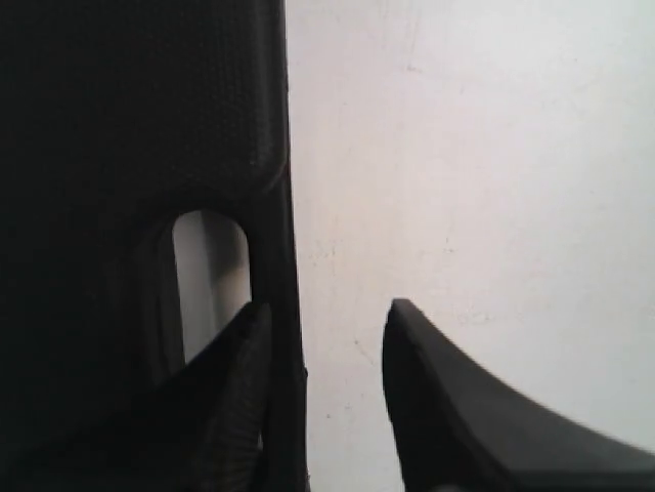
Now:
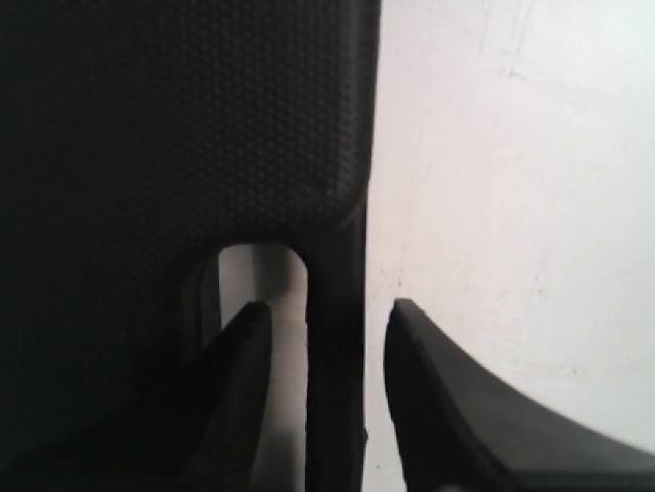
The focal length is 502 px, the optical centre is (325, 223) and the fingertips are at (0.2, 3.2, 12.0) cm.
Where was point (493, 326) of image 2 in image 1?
[414, 283]
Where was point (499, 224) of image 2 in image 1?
[411, 196]
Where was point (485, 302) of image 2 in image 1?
[406, 264]
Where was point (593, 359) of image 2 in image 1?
[500, 306]
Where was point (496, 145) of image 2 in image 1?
[402, 129]
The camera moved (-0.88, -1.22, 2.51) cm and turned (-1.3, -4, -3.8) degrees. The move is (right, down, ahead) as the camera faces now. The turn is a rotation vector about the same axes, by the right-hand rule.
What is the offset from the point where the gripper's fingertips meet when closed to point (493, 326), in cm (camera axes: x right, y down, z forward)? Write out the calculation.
Same point in image 1: (414, 283)
Lens distortion: small
With the camera's turn undone = (414, 283) rotated by (1.3, 4, 3.8) degrees = (446, 279)
Shift in x = 446 − 493 = -47 px
Pixels from centre = 446 − 325 = 121 px
Depth = (focal length × move right − pixels from centre × move ahead) / shift = (502 × (-0.88) − 121 × 2.51) / (-47) = (-441.76 − 303.71) / (-47) = -745.47 / (-47) = 15.9 cm
Right of the camera = (x − centre x) × depth / focal length = (493 − 325) × 15.9 / 502 = 5.3 cm
Down from the camera = (y − centre y) × depth / focal length = (326 − 223) × 15.9 / 502 = 3.3 cm
From the fingertips = (right, down, depth) − fingertips = (5.3, 3.3, 15.9) − (0.2, 3.2, 12.0) = (5.1, 0.1, 3.9) cm
Between the fingers? no
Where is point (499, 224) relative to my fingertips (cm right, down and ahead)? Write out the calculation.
Same point in image 1: (411, 196)
Lens distortion: small
With the camera's turn undone = (411, 196) rotated by (1.3, 4, 3.8) degrees = (450, 191)
Shift in x = 450 − 499 = -49 px
Pixels from centre = 450 − 325 = 125 px
Depth = (focal length × move right − pixels from centre × move ahead) / shift = (502 × (-0.88) − 125 × 2.51) / (-49) = (-441.76 − 313.75) / (-49) = -755.51 / (-49) = 15.4 cm
Right of the camera = (x − centre x) × depth / focal length = (499 − 325) × 15.4 / 502 = 5.3 cm
Down from the camera = (y − centre y) × depth / focal length = (224 − 223) × 15.4 / 502 = 0.0 cm
From the fingertips = (right, down, depth) − fingertips = (5.3, 0.0, 15.4) − (0.2, 3.2, 12.0) = (5.1, -3.2, 3.4) cm
Between the fingers? no
